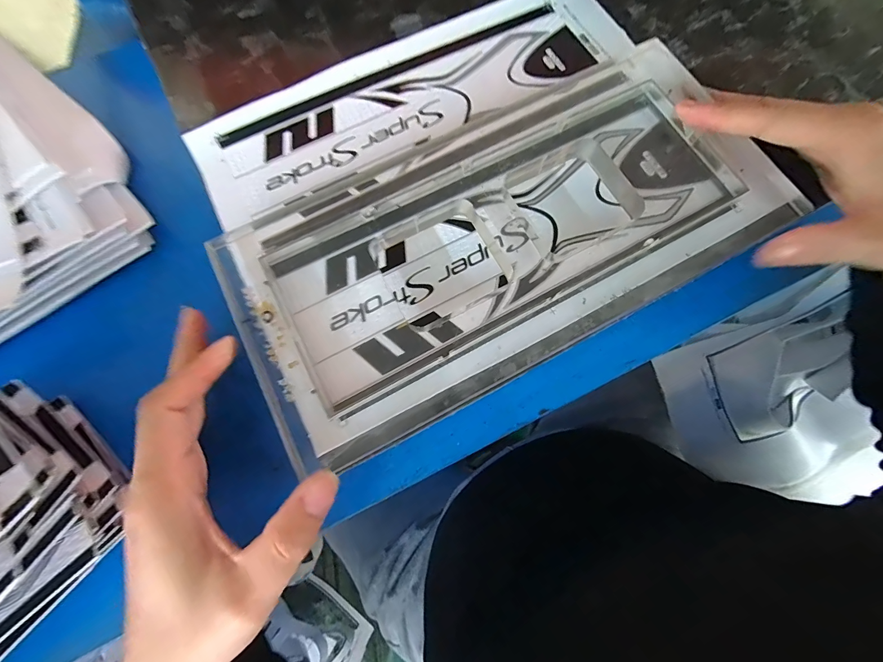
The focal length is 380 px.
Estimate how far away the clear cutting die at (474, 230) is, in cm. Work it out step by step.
Endpoints: (271, 413), (761, 149)
True size ≈ 33.9 cm
Size in the image = √((761 - 271)² + (413 - 149)²) = 557 px
Depth = focal length × true size / size in the image = 380 × 33.9 / 557 = 23.1 cm
